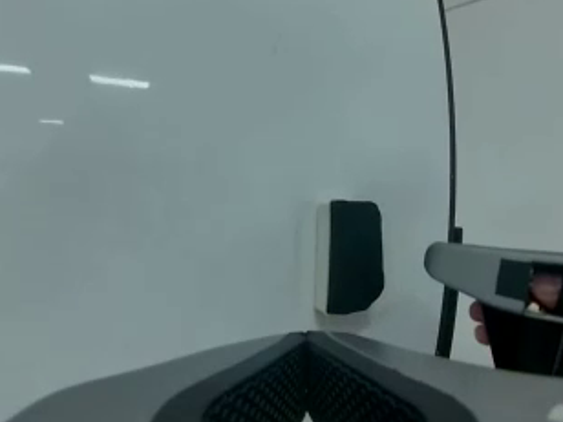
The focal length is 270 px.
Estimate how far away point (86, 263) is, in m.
0.152
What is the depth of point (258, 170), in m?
0.235
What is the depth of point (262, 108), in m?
0.238
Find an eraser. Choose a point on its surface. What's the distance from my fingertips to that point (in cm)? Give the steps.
Where the fingertips would meet: at (330, 328), depth: about 11.0 cm
Eraser: at (353, 256), depth: about 25.3 cm
Ahead = object depth - fingertip depth = 25.3 - 11.0 = 14.3 cm
Right of the fingertips: about 3.1 cm
Down from the fingertips: about -0.2 cm
Total distance = sqrt(ahead^2 + right^2 + down^2) = sqrt(14.3^2 + 3.1^2 + (-0.2)^2) = 14.6 cm
